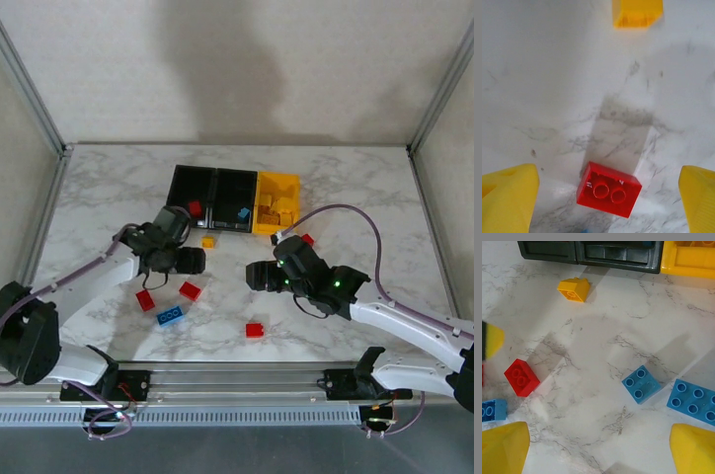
Determine if the end effector, advanced 90 millimeters along its pointing direction, would still be short of the red lego at (608,189). Answer in JSON.
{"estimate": false}
In the end effector frame, what up/down move lines me up with the red lego at (608,189) (mm)? Answer in JSON. Use signs: + is up.
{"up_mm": -61}
